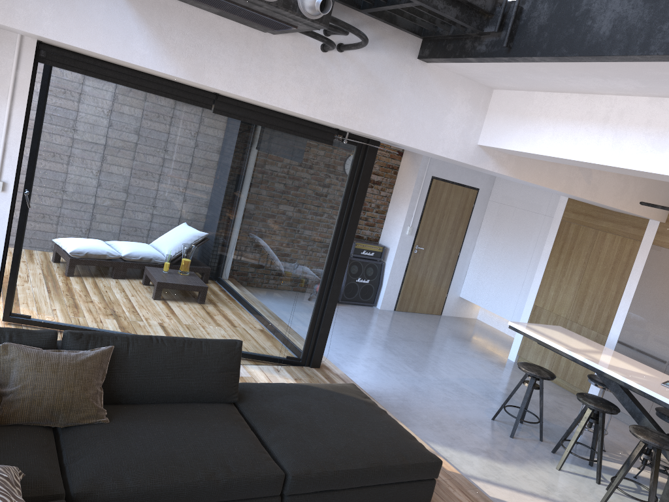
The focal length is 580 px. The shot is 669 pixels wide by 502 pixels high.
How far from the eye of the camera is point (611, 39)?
290 centimetres

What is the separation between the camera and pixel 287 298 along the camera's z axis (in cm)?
498

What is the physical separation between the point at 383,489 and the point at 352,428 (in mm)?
375

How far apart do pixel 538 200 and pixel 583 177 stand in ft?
10.1

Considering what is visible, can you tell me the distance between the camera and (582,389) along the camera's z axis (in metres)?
6.95

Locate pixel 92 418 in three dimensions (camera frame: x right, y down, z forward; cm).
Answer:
(-112, 74, 269)

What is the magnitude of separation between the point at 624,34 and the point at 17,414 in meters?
3.33

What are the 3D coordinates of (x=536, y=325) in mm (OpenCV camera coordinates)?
(2055, 672, 5906)

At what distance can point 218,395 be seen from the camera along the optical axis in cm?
321

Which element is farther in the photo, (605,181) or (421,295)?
(421,295)

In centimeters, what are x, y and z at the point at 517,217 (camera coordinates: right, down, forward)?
(277, -63, 876)

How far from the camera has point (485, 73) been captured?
162 inches

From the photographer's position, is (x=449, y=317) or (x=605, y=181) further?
(x=449, y=317)

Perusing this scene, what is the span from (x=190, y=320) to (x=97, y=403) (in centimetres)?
212

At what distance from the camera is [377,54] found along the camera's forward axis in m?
4.03

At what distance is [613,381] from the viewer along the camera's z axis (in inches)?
204

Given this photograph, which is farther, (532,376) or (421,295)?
(421,295)

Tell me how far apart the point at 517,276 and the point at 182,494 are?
7063mm

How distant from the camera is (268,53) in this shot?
143 inches

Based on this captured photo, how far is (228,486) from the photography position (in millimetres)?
2596

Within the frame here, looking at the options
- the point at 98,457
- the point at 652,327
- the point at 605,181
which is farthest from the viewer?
the point at 652,327

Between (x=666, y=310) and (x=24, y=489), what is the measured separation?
6.26m

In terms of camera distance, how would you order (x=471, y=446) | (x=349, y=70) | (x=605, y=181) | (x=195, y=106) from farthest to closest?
(x=605, y=181) → (x=471, y=446) → (x=195, y=106) → (x=349, y=70)
